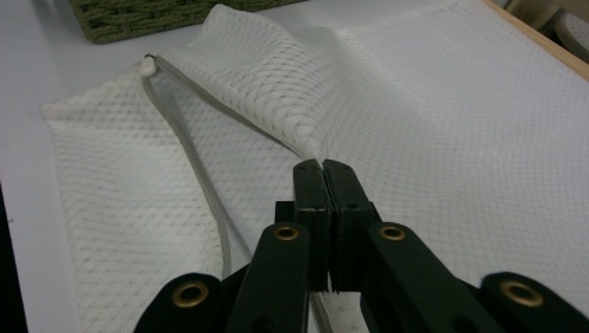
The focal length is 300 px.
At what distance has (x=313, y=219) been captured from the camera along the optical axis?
0.079m

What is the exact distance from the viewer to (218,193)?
0.194 metres

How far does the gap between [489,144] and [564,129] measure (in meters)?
0.087

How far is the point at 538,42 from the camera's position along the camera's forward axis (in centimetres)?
39.7

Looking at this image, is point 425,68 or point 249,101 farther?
point 425,68

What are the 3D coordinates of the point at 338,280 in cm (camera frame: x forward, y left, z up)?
(8.1, -1.2, -3.1)

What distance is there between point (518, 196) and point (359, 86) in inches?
6.04

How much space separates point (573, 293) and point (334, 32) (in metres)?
0.284

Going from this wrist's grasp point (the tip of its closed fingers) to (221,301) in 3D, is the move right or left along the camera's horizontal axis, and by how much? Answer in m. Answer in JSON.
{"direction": "left", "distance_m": 0.022}

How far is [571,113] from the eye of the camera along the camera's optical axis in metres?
0.289

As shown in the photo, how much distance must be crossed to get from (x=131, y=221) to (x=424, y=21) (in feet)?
1.178

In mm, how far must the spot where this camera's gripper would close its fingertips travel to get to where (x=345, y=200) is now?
31

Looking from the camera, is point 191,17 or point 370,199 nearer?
point 370,199

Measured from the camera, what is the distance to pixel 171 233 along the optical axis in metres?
0.183

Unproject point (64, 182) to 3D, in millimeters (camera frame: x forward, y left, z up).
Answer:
(188, 144, -10)

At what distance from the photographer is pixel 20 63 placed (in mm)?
234

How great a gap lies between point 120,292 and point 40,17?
259mm

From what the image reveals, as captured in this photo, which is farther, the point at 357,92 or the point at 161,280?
the point at 357,92

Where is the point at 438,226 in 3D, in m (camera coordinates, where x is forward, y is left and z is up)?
(0.206, -0.099, -0.042)

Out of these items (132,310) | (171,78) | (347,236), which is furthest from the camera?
(171,78)

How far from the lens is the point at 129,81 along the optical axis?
20.1cm

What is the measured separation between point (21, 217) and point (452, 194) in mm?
279

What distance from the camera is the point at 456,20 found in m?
0.355

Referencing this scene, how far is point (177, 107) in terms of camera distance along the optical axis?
210 millimetres

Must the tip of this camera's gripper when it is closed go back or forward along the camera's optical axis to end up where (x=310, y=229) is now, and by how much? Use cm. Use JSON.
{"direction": "back", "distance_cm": 3.3}

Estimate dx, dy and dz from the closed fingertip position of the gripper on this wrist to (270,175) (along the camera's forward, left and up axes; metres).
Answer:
(0.063, 0.023, 0.001)

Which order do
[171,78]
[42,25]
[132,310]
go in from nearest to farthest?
[132,310] → [171,78] → [42,25]
